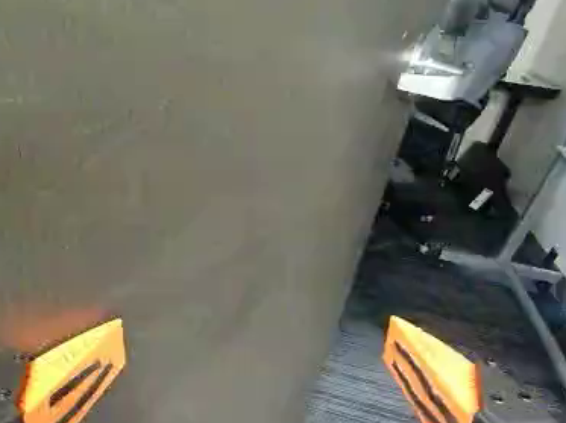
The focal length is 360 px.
Can you tell me which is farther away, the spot at [518, 243] or the spot at [551, 85]?
(A) the spot at [518, 243] (B) the spot at [551, 85]
-> B
Can you tell me which is farther away, the spot at [512, 41] or the spot at [471, 211]?
(A) the spot at [512, 41] (B) the spot at [471, 211]
-> B
Can you tell me which is farther away, the spot at [401, 235] or the spot at [454, 279]?
(A) the spot at [401, 235] (B) the spot at [454, 279]
-> A
Depth estimate for the spot at [480, 208], please.
(A) 4.5 meters (B) 2.5 meters (C) 1.4 meters
-> B
Distance, the spot at [551, 85] to the spot at [471, 211]?
(A) 0.5 meters (B) 0.8 meters (C) 0.3 meters (D) 1.5 meters
-> B
Quick check: how far is the spot at [454, 279] from the spot at [512, 41]?
(A) 1.0 meters (B) 1.8 meters (C) 0.3 meters (D) 0.6 meters
-> A
